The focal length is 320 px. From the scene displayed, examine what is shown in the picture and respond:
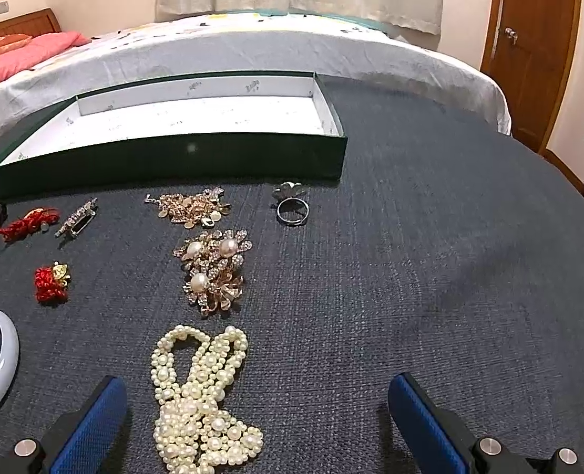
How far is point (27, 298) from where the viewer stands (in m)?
0.14

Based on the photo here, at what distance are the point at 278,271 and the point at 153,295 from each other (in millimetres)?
65

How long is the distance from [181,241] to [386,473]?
158 millimetres

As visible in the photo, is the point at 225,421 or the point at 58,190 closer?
the point at 225,421

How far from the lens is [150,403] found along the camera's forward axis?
10.7cm

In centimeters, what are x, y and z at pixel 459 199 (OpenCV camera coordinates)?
(13.6, -3.5, 23.8)

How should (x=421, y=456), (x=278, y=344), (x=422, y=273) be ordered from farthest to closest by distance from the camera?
(x=422, y=273) → (x=278, y=344) → (x=421, y=456)

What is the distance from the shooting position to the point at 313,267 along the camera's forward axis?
16.8cm

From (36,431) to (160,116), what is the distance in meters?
0.34

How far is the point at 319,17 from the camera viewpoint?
4.886ft

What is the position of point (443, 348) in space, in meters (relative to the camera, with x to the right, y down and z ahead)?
(0.074, 0.050, 0.135)

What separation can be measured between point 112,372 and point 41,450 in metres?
0.07

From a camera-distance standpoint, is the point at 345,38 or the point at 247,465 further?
the point at 345,38

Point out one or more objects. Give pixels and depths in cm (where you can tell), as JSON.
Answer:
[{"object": "ring", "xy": [293, 206]}, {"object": "crystal clip", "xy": [77, 219], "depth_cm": 18.0}, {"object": "white pearl necklace", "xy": [201, 421]}]

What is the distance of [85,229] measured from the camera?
7.27 inches

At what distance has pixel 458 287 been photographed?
0.17 metres

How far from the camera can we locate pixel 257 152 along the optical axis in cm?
21.9

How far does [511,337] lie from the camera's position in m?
0.14
